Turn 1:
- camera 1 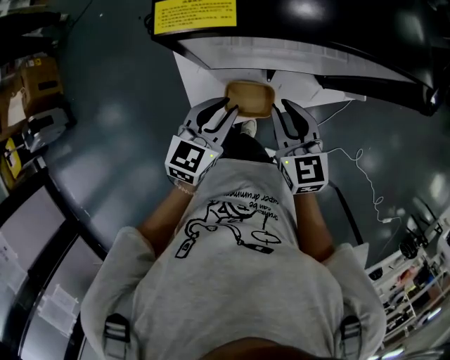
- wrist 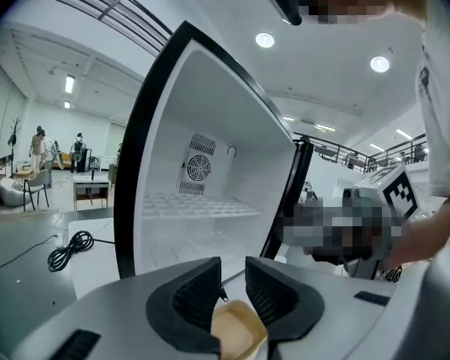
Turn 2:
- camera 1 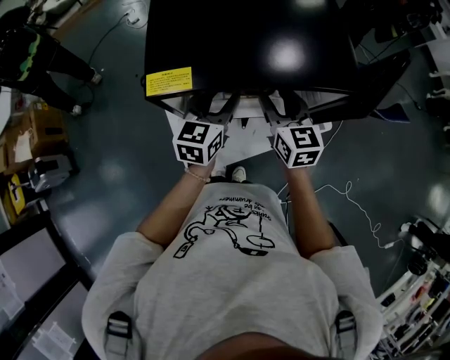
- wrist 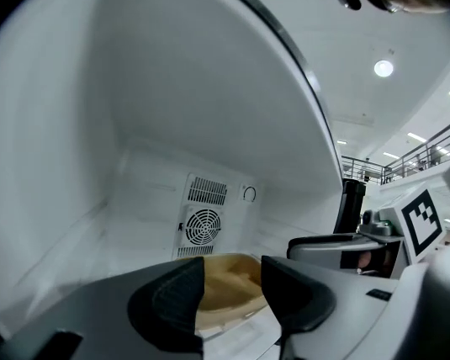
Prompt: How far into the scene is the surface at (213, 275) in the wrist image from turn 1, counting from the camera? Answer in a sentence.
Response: The surface at (213, 275) in the wrist image from turn 1 is at a depth of 8.5 centimeters.

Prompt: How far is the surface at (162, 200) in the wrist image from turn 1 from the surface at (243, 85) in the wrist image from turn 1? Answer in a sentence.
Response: Taking depth into account, the surface at (162, 200) in the wrist image from turn 1 and the surface at (243, 85) in the wrist image from turn 1 are 26.4 centimeters apart.

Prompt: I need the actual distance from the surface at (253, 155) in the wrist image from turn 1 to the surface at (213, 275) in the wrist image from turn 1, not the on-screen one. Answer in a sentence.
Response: In the real scene, the surface at (253, 155) in the wrist image from turn 1 and the surface at (213, 275) in the wrist image from turn 1 are separated by 42.5 centimeters, point to point.

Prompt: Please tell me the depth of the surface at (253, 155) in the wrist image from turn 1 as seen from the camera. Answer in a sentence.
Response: The photo places the surface at (253, 155) in the wrist image from turn 1 at a depth of 45.9 centimeters.

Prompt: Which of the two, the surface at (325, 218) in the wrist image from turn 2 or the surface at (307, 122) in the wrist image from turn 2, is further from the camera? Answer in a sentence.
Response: Depth comparison of the surface at (325, 218) in the wrist image from turn 2 and the surface at (307, 122) in the wrist image from turn 2: the farther is the surface at (325, 218) in the wrist image from turn 2.

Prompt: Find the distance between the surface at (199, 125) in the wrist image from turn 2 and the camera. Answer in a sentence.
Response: The scene depth at the surface at (199, 125) in the wrist image from turn 2 is 12.0 centimeters.

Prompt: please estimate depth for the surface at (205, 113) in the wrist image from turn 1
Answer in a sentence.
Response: The range from the camera to the surface at (205, 113) in the wrist image from turn 1 is 30.9 centimeters.

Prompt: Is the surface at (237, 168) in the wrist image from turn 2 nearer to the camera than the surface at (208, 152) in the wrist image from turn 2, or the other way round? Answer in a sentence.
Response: For the surface at (208, 152) in the wrist image from turn 2 versus the surface at (237, 168) in the wrist image from turn 2, closer to the camera is the surface at (208, 152) in the wrist image from turn 2.

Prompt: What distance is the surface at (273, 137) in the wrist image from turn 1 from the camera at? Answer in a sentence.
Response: The estimated depth of the surface at (273, 137) in the wrist image from turn 1 from the camera is 33.6 centimeters.

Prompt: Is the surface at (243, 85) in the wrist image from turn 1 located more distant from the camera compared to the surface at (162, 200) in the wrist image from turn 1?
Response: no

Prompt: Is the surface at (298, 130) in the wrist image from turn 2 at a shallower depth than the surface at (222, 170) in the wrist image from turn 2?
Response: yes

